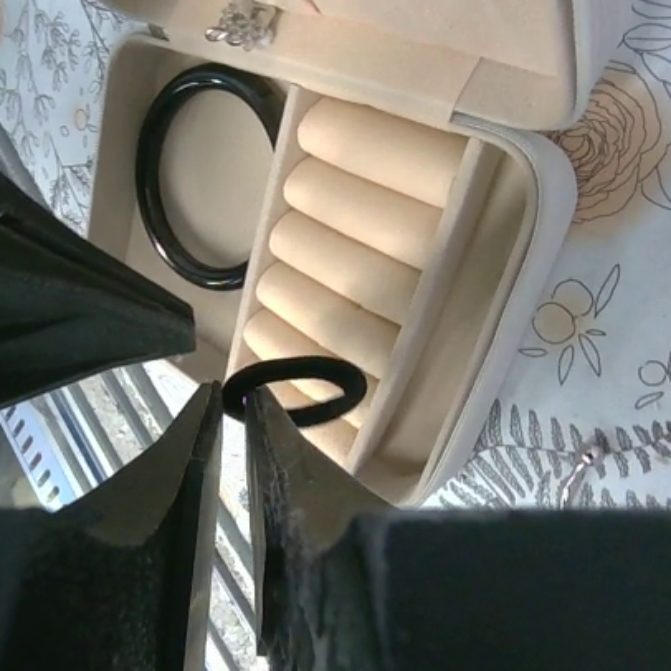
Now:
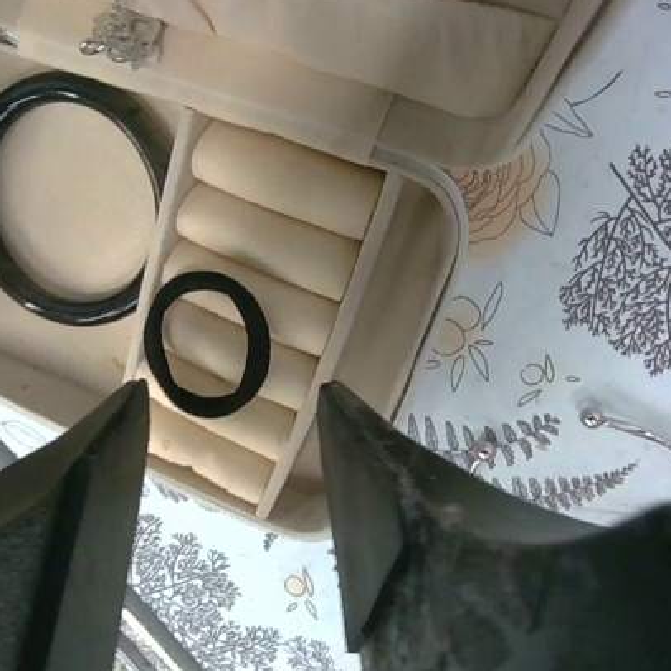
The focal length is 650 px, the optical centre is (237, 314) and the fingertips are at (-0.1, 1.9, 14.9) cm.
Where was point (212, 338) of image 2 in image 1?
[309, 302]
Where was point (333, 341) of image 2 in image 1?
[412, 309]
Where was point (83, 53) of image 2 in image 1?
[209, 40]
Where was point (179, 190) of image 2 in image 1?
[286, 162]
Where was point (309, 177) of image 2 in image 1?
[398, 145]
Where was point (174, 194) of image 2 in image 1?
[280, 165]
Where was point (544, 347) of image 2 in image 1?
[668, 343]
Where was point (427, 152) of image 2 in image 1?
[505, 114]
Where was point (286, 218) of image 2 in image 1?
[377, 187]
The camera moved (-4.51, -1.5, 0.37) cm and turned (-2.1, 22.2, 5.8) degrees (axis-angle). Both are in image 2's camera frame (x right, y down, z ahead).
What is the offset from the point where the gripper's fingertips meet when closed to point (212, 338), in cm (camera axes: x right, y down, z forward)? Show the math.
Match in image 1: (309, 302)
Lens distortion: small
Without the rotation = (309, 302) rotated by (2.1, -22.2, -5.8) degrees = (49, 283)
Parallax in x = 49 − 212 = -163 px
Pixels from centre = 49 − 237 = -188 px
Depth = (focal length × move right − pixels from centre × move ahead) ÷ parallax = (650 × (-4.51) − (-188) × 0.37) ÷ (-163) = (-2931.5 − (-69.56)) ÷ (-163) = -2861.94 ÷ (-163) = 17.6 cm
Right of the camera = (x − centre x) × depth ÷ focal length = (212 − 237) × 17.6 ÷ 650 = -0.7 cm
Down from the camera = (y − centre y) × depth ÷ focal length = (338 − 314) × 17.6 ÷ 650 = 0.6 cm
Offset = (right, down, depth) − fingertips = (-0.7, 0.6, 17.6) − (-0.1, 1.9, 14.9) = (-0.6, -1.3, 2.7) cm
Between the fingers? no
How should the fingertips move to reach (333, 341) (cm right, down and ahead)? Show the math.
Match in image 1: (412, 309)
Lens distortion: small
Without the rotation = (412, 309) rotated by (2.1, -22.2, -5.8) degrees = (154, 281)
Parallax in x = 154 − 333 = -179 px
Pixels from centre = 154 − 237 = -83 px
Depth = (focal length × move right − pixels from centre × move ahead) ÷ parallax = (650 × (-4.51) − (-83) × 0.37) ÷ (-179) = (-2931.5 − (-30.71)) ÷ (-179) = -2900.79 ÷ (-179) = 16.2 cm
Right of the camera = (x − centre x) × depth ÷ focal length = (333 − 237) × 16.2 ÷ 650 = 2.4 cm
Down from the camera = (y − centre y) × depth ÷ focal length = (341 − 314) × 16.2 ÷ 650 = 0.7 cm
Offset = (right, down, depth) − fingertips = (2.4, 0.7, 16.2) − (-0.1, 1.9, 14.9) = (2.5, -1.2, 1.3) cm
Between the fingers? no
